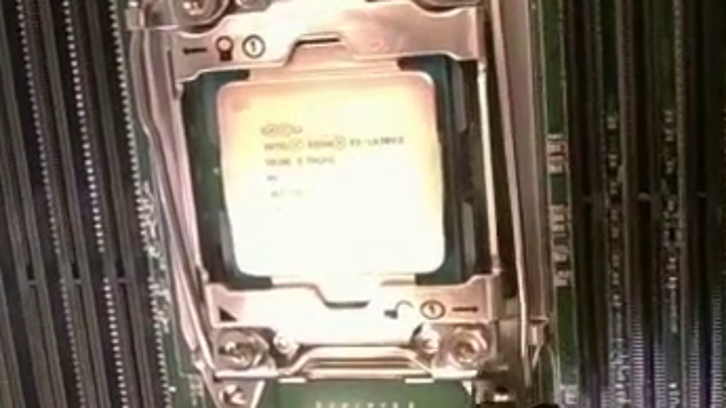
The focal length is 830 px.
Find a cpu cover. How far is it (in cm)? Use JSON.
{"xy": [482, 156], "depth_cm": 15.3}
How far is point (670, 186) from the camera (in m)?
0.150
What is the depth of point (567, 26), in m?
0.149
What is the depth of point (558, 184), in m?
0.155
